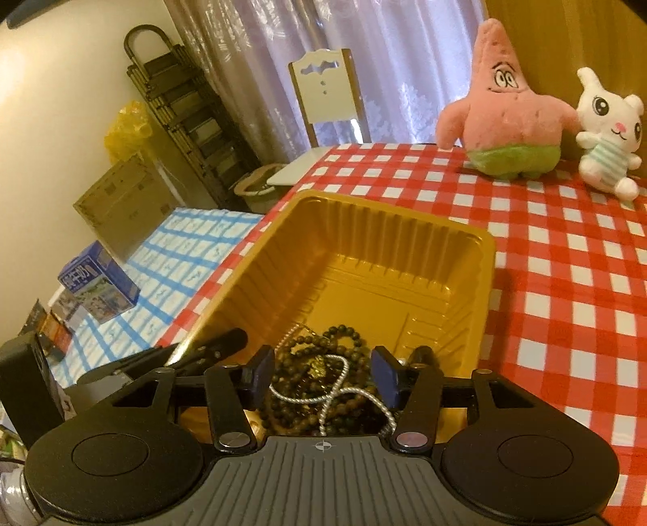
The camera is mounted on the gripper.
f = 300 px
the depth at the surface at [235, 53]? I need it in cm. 140.4 cm
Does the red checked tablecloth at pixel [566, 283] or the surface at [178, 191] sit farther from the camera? the surface at [178, 191]
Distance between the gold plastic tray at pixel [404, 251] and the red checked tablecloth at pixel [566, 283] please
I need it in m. 0.186 m
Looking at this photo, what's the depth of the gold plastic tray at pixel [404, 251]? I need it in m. 0.306 m
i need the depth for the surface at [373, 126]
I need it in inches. 55.1 in
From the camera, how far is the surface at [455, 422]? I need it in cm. 14.6 cm
